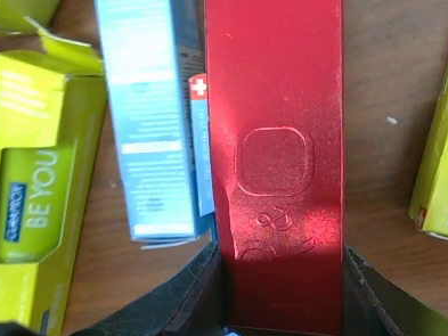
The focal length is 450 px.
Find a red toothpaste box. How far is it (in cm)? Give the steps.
Pixel: (276, 112)
Opposite edges: (210, 128), (343, 127)
Size in pixels = sqrt((343 - 210)**2 + (128 - 127)**2) = 133 px
Real size ~ 3.7 cm
Depth = focal length * real size / size in pixels = 450 * 3.7 / 133 = 12.5 cm
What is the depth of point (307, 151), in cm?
12.2
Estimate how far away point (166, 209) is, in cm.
20.4
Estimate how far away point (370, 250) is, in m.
0.234
